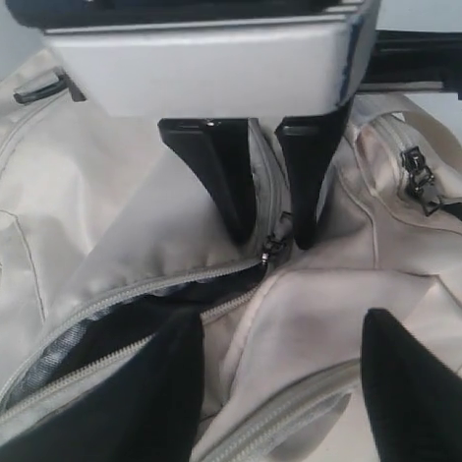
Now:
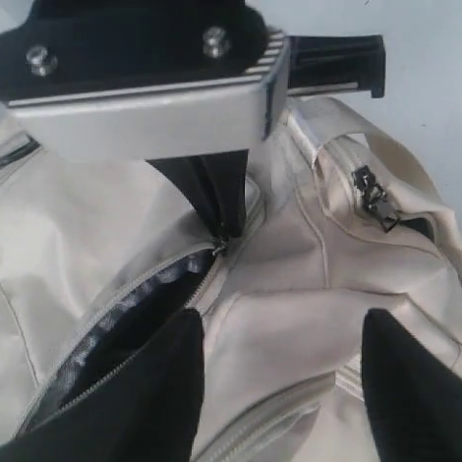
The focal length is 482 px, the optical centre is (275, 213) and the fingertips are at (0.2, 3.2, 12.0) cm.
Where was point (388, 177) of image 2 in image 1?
[437, 161]
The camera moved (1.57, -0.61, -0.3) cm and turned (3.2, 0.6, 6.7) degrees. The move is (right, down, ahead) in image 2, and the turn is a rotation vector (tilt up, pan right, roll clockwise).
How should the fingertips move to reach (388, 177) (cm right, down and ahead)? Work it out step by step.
Match in image 1: (437, 161)
Lens distortion: small
With the camera's turn undone = (437, 161) rotated by (-3.2, -0.6, -6.7) degrees = (425, 170)
Disparity in x = 425 - 388 = 37 px
Pixels from centre = 425 - 275 = 150 px
Depth = (focal length * move right - pixels from centre * move ahead) / disparity = (482 * 1.57 - 150 * (-0.3)) / 37 = (756.74 - (-45)) / 37 = 801.74 / 37 = 21.7 cm
Right of the camera = (x - centre x) * depth / focal length = (388 - 275) * 21.7 / 482 = 5.1 cm
Down from the camera = (y - centre y) * depth / focal length = (177 - 213) * 21.7 / 482 = -1.6 cm
From the fingertips = (right, down, depth) - fingertips = (5.1, -1.6, 21.7) - (0.2, 3.2, 12.0) = (4.9, -4.8, 9.7) cm
Between the fingers? no
